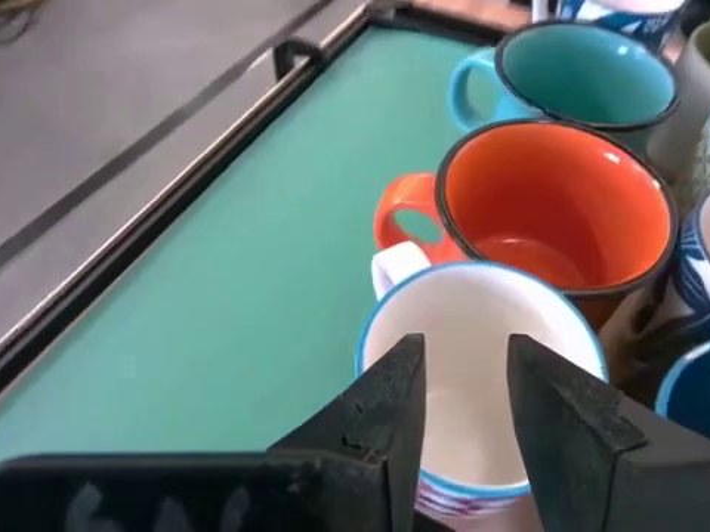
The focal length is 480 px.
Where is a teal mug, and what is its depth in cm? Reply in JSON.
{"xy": [573, 73], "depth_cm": 33.6}
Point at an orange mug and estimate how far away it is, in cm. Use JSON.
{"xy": [546, 204], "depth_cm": 28.7}
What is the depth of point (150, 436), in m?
0.38
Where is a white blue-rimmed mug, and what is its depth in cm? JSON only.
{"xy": [468, 303], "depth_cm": 18.3}
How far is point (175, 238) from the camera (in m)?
0.49
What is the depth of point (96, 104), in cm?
181.6
